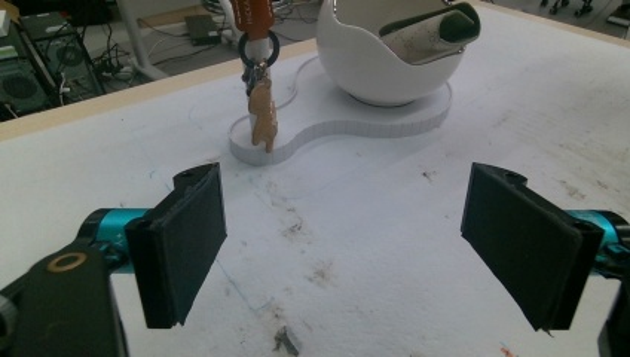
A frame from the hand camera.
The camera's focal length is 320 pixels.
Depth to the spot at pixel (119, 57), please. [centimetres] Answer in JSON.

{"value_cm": 169.1}

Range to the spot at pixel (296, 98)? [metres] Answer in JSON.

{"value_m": 0.319}

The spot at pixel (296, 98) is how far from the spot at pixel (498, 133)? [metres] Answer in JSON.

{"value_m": 0.200}

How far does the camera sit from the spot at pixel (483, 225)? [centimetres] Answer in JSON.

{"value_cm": 9.5}

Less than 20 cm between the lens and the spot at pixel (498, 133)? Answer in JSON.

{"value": false}

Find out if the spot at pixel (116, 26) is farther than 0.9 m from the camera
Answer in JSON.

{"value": true}

